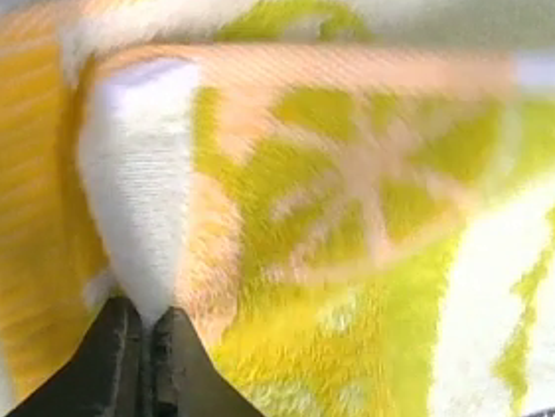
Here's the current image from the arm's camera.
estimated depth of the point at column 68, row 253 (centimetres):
13.9
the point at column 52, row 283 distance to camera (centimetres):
14.1
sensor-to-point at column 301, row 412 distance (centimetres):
17.3
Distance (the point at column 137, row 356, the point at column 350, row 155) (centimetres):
6.1
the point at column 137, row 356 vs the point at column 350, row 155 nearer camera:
point at column 137, row 356
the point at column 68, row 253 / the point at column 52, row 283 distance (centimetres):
0.7
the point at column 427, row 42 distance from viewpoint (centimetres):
15.6
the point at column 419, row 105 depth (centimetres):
15.5
